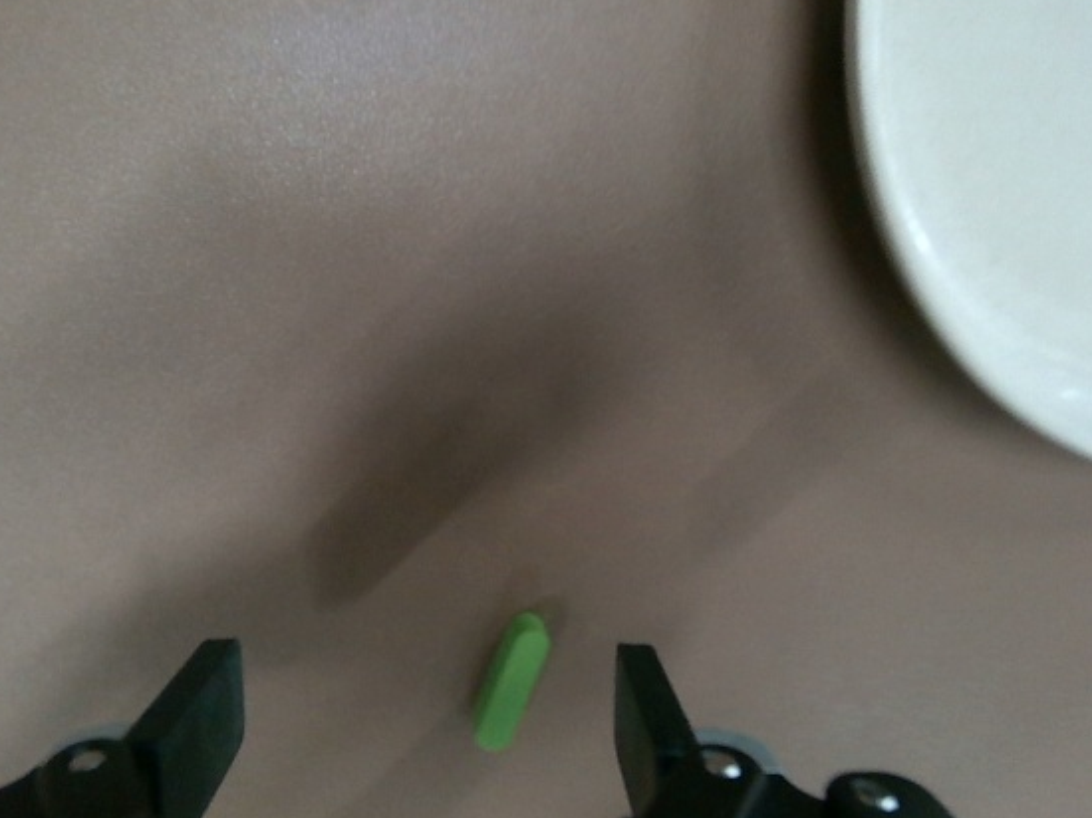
Taking x to grow rightward, would the offset dx = x_centre - x_object for the beige plate at [1017, 209] be negative or positive? Negative
In a list sorted by increasing x-coordinate, would an object exactly at the image centre come after or before the beige plate at [1017, 209]? Before
